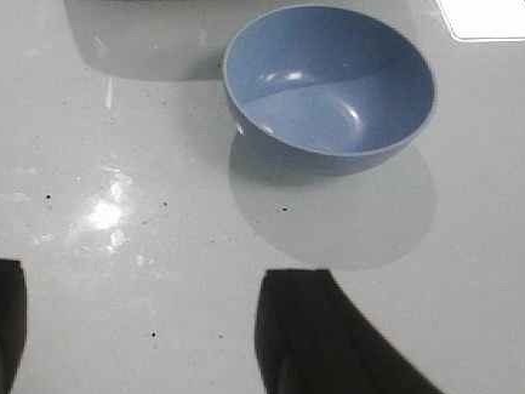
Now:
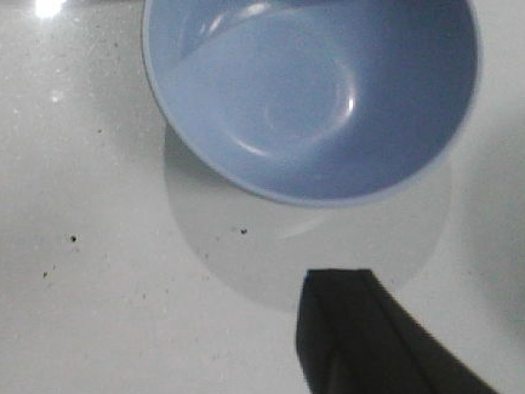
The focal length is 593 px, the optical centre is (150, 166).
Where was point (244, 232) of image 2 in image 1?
[285, 209]
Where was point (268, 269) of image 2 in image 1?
[302, 235]
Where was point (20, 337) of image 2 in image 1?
[124, 262]
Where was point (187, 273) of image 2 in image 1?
[243, 233]
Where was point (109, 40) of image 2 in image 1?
[194, 98]
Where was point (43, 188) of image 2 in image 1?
[145, 176]
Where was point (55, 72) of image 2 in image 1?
[158, 113]
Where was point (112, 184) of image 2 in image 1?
[192, 177]
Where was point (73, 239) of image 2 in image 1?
[164, 207]
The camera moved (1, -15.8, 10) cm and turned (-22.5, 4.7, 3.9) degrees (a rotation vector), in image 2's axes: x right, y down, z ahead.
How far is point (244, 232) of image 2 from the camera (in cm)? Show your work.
Match in image 1: (285, 209)
Lens distortion: small
Corrected for the turn = (285, 209) rotated by (22.5, -4.7, -3.9) degrees = (234, -38)
Shift in y = -38 - 232 = -270 px
Pixels from centre = -38 - 166 = -204 px
Depth = (focal length * move down - pixels from centre * move ahead) / shift = (593 * (-15.8) - (-204) * 10) / (-270) = (-9369.4 - (-2040)) / (-270) = -7329.4 / (-270) = 27.1 cm
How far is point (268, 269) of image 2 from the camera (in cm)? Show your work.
Match in image 1: (302, 235)
Lens distortion: small
Corrected for the turn = (302, 235) rotated by (22.5, -4.7, -3.9) degrees = (251, -11)
Shift in y = -11 - 269 = -280 px
Pixels from centre = -11 - 166 = -177 px
Depth = (focal length * move down - pixels from centre * move ahead) / shift = (593 * (-15.8) - (-177) * 10) / (-280) = (-9369.4 - (-1770)) / (-280) = -7599.4 / (-280) = 27.1 cm
